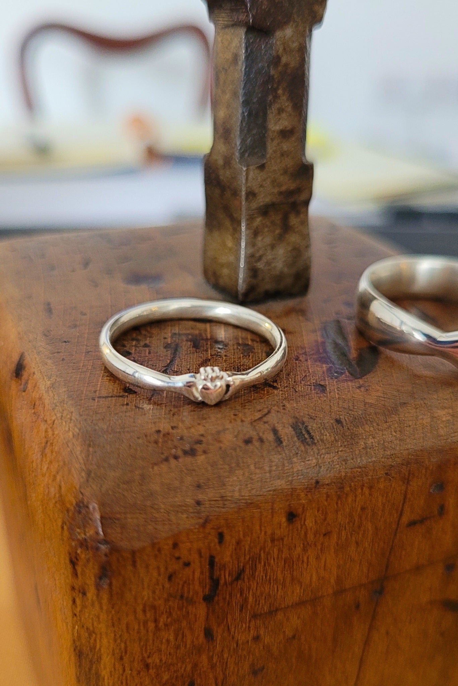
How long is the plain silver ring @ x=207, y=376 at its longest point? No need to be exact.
20 millimeters end to end.
